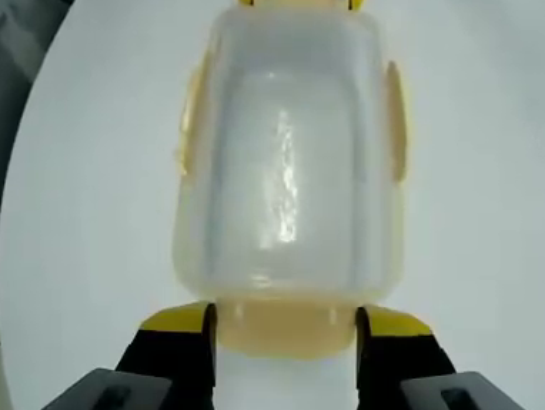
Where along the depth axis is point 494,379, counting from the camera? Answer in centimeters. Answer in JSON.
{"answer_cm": 18}

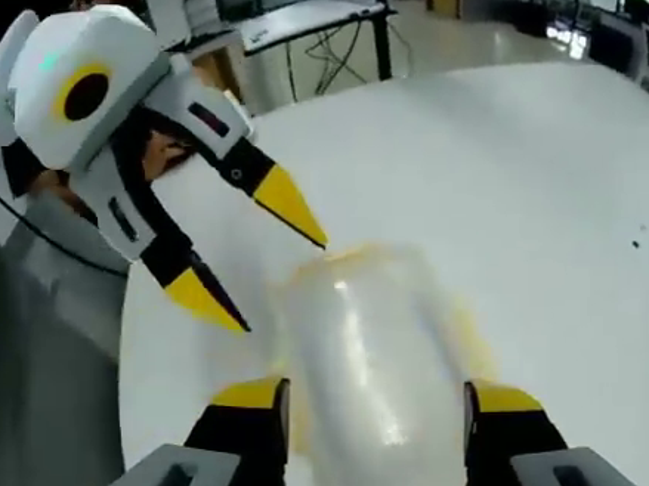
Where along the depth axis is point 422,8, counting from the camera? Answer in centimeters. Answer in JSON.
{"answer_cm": 392}

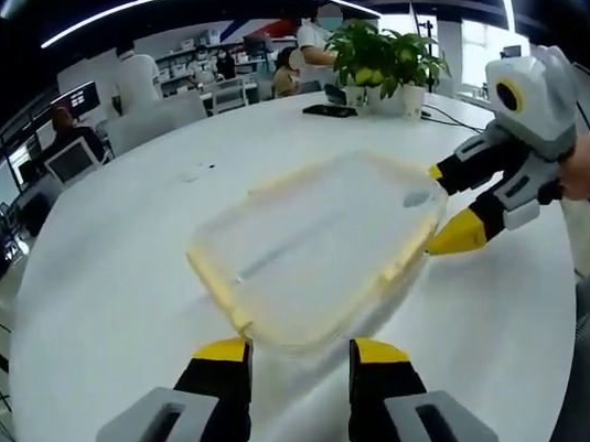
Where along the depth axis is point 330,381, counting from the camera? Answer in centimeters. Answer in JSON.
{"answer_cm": 12}

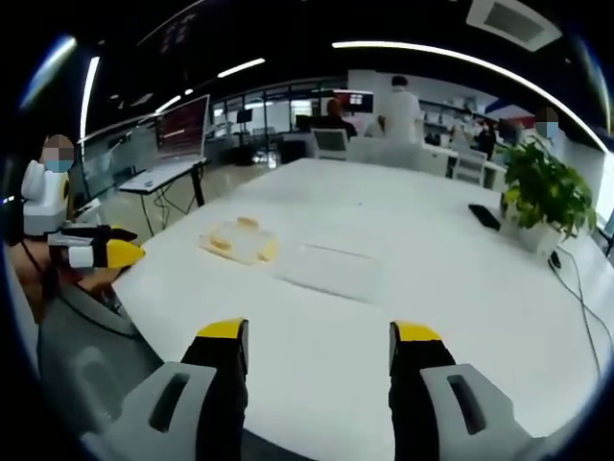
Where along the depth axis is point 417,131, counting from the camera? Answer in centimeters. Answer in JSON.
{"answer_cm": 230}

